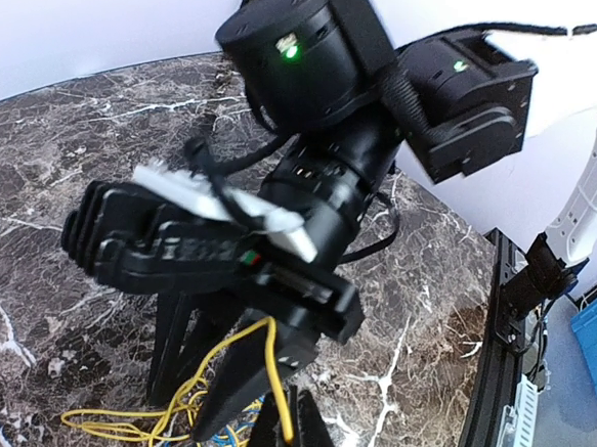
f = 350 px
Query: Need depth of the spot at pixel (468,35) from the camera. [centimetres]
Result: ~17.7 centimetres
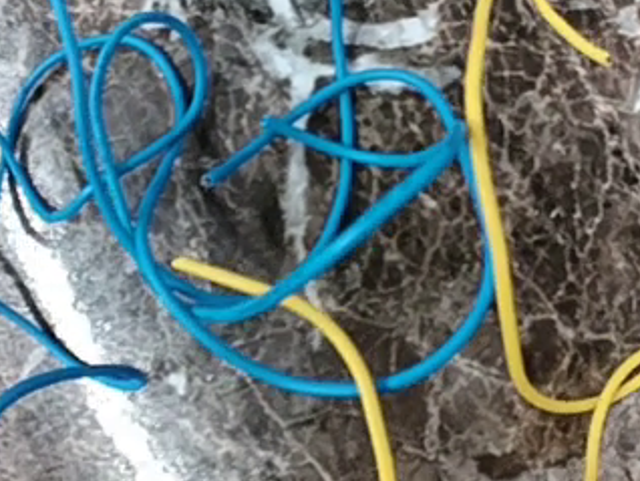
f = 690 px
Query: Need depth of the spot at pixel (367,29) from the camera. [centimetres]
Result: ~11.3 centimetres
